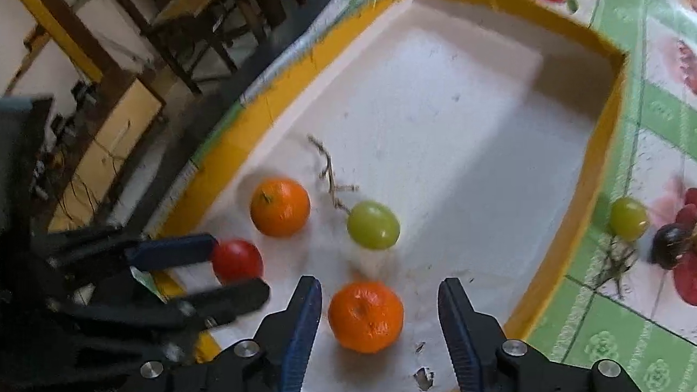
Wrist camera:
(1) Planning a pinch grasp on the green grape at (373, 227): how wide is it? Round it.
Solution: 3 centimeters
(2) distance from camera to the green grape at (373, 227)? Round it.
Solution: 17 centimeters
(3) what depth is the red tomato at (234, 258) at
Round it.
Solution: 16 centimeters
